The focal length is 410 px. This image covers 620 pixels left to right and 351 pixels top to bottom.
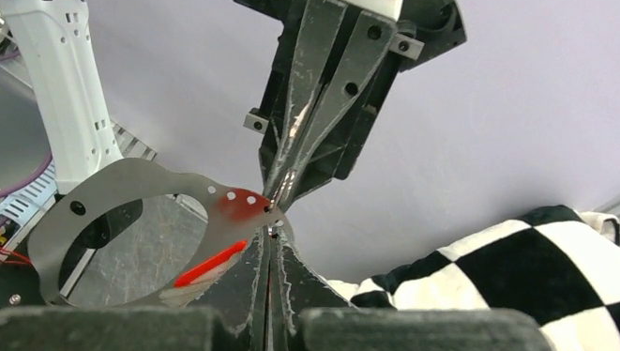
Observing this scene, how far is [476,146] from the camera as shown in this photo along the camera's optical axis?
2.488 feet

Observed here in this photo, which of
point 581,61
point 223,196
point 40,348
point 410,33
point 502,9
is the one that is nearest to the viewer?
point 40,348

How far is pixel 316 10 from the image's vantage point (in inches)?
8.72

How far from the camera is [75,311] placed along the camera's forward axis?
0.032 meters

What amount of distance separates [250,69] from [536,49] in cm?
45.0

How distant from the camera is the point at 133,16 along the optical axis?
24.79 inches

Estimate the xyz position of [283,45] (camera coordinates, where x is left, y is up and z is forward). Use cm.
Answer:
(1.6, 7.7, 24.2)

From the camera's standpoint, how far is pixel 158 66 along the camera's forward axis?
67.3 centimetres

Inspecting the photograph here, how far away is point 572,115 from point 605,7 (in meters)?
0.172

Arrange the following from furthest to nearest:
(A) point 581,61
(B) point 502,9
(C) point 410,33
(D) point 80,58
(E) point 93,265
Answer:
(A) point 581,61 → (B) point 502,9 → (E) point 93,265 → (D) point 80,58 → (C) point 410,33

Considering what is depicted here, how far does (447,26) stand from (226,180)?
1.896 feet

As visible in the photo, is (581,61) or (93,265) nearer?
(93,265)

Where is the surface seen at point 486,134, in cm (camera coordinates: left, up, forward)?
(-30.9, 7.1, 74.6)

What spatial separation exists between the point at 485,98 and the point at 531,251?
26.2cm

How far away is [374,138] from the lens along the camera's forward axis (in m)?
0.749

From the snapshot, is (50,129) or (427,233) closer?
(50,129)

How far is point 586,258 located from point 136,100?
0.783 metres

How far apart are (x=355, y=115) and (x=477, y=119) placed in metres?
0.552

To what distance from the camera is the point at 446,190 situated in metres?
0.811

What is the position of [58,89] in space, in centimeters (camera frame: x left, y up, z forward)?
(23.9, 8.2, 36.7)

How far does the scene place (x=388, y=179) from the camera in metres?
0.796

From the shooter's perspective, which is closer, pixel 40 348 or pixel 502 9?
pixel 40 348

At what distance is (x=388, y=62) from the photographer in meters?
0.252
